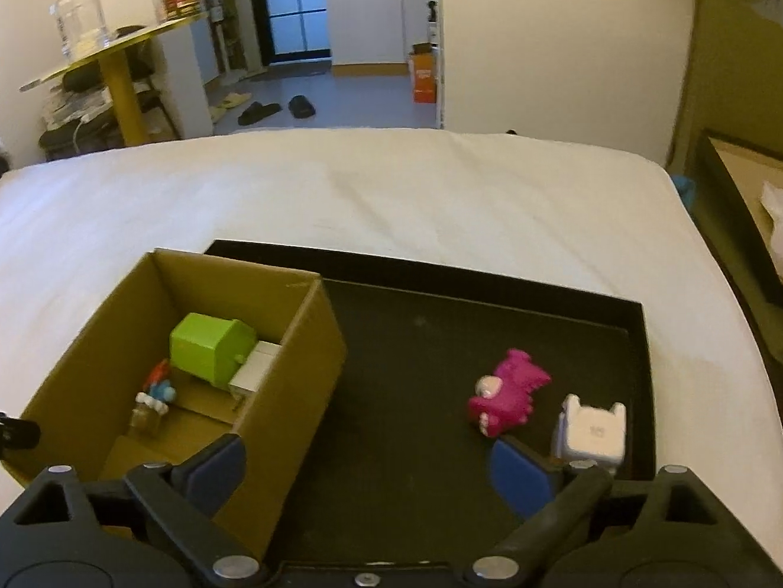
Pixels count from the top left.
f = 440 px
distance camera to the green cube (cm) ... 29.2
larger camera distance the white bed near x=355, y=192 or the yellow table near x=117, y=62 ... yellow table
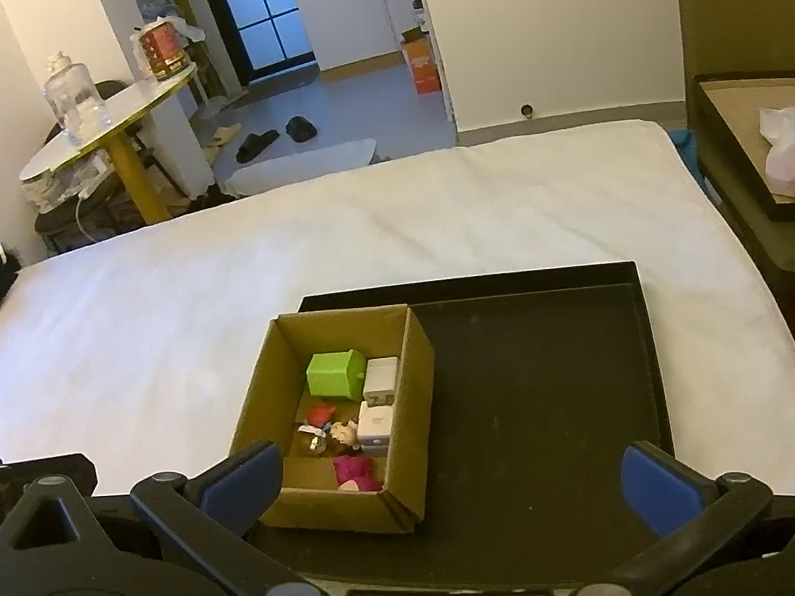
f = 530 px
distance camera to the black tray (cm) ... 51.5
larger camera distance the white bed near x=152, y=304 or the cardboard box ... white bed
